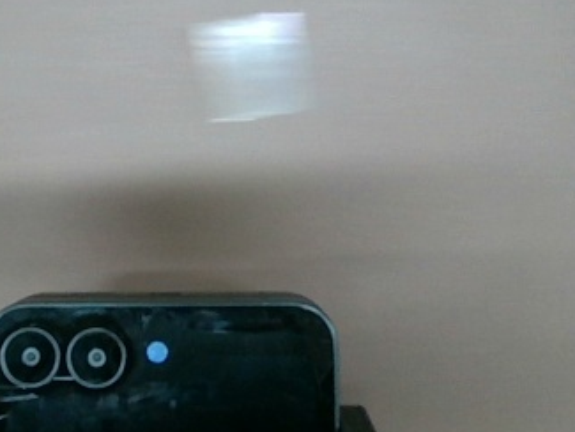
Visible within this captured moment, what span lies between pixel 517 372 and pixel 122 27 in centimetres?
16.3

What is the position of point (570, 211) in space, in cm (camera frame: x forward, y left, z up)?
(22.3, -8.7, 0.2)

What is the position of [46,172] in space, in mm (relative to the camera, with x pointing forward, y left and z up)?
(201, 73, 13)

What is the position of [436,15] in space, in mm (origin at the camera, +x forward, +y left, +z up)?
(209, -44, 61)

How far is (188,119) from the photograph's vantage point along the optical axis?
8.04 inches

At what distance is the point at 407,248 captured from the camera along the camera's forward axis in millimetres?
218

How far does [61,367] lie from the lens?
0.428 ft

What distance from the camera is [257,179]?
20.9 cm

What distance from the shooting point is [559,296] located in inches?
8.91

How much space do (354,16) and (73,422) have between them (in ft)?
0.46

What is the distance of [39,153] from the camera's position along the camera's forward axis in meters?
0.20

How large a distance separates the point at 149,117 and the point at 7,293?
0.228 ft

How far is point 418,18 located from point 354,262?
0.251 ft

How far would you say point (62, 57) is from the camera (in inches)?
7.75

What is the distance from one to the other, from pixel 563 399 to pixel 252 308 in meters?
0.14

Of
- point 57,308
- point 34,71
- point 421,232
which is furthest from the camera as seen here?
point 421,232

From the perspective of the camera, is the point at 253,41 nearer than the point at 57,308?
No

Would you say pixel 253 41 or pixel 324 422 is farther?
pixel 253 41

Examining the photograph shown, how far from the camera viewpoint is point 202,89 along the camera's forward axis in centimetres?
20.3

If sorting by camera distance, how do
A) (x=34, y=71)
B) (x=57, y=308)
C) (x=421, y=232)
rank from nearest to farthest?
(x=57, y=308) → (x=34, y=71) → (x=421, y=232)

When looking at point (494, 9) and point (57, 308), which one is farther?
point (494, 9)

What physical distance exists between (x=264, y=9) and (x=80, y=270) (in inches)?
3.81

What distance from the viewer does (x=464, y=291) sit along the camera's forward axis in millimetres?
222
